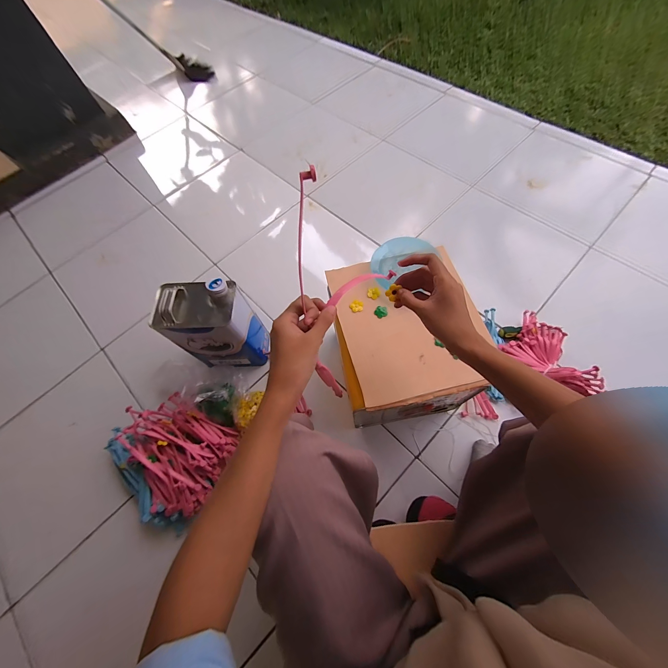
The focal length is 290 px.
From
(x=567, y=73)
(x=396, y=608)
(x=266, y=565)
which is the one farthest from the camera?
(x=567, y=73)

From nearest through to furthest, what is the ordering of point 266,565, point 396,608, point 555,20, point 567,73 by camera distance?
point 266,565 < point 396,608 < point 567,73 < point 555,20

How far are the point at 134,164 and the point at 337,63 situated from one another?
3.311ft

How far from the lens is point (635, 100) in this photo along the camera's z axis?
1385 millimetres

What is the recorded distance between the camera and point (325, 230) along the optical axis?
3.149 feet

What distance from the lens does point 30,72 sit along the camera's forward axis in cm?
95.3

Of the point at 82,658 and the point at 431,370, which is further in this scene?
the point at 82,658

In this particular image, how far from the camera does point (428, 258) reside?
351 millimetres

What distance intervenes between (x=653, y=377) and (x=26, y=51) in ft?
7.135

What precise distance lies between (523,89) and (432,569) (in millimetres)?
2055

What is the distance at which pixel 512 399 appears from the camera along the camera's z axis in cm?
31.1

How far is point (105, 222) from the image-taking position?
1.000 m

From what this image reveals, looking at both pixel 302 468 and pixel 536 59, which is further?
pixel 536 59

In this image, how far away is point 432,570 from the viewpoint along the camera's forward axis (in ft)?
1.430

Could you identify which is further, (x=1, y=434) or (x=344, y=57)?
(x=344, y=57)

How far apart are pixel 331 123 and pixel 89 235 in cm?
94.2

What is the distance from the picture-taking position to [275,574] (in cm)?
27.7

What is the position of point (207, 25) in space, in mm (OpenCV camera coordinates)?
(-720, -1756, 1651)

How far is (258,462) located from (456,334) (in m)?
0.240

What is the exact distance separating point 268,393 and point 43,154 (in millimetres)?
1430

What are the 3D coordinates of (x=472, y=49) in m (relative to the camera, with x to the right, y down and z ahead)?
(0.778, -1.597, 1.630)

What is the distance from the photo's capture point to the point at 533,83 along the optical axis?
1.477 metres

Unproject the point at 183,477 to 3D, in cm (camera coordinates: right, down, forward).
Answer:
(-30.5, 29.2, 58.9)
